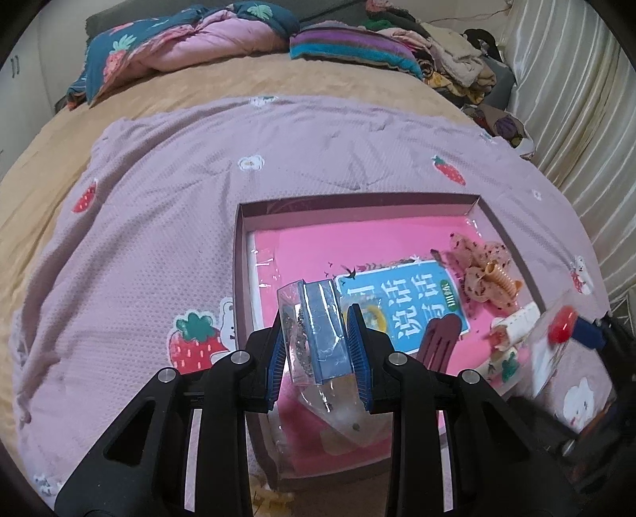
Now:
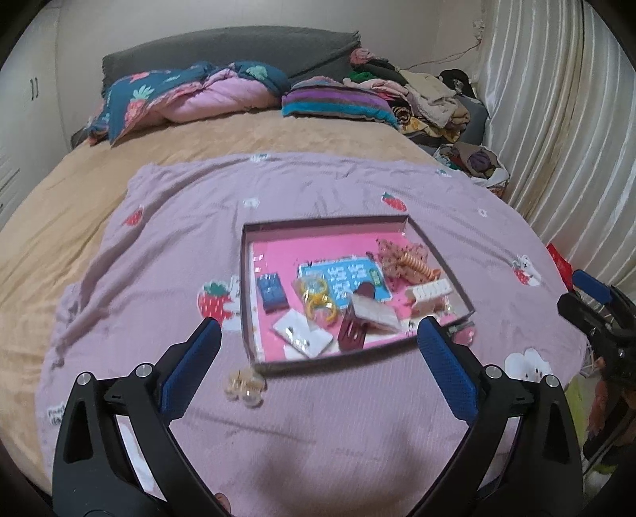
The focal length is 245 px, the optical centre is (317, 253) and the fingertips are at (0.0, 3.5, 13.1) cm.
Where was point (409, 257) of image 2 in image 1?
[496, 266]
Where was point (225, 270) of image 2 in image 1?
[211, 288]
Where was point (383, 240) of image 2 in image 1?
[462, 238]
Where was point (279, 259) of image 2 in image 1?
[300, 263]
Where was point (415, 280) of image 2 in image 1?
[501, 303]
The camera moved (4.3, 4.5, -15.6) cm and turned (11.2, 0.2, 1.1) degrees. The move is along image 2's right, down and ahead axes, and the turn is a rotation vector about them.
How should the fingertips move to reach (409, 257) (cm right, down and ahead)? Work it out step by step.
Same point in image 1: (496, 266)
Lens distortion: too large to triangulate
Estimated depth ≈ 34.3 cm
Right of the camera ≈ 13.6 cm
Down from the camera ≈ 0.5 cm
Offset = (right, down, depth) - fingertips = (13.6, 0.5, 34.3) - (0.0, 3.5, 13.1) = (13.6, -3.0, 21.2) cm
Between the fingers? no
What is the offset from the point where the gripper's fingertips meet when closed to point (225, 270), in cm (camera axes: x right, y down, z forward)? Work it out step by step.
Same point in image 1: (211, 288)
Lens distortion: small
Without the rotation = (211, 288) rotated by (-11.2, -0.2, -1.1) degrees = (206, 341)
Shift in y = 341 - 270 = 71 px
Pixels from centre = 341 - 253 = 88 px
Depth = (focal length * move down - pixels from centre * move ahead) / shift = (245 * 4.5 - 88 * (-15.6)) / 71 = (1102.5 - (-1372.8)) / 71 = 2475.3 / 71 = 34.9 cm
Right of the camera ≈ -13.7 cm
Down from the camera ≈ 2.4 cm
Offset = (right, down, depth) - fingertips = (-13.7, 2.4, 34.9) - (0.0, 3.5, 13.1) = (-13.7, -1.1, 21.8) cm
Between the fingers? no
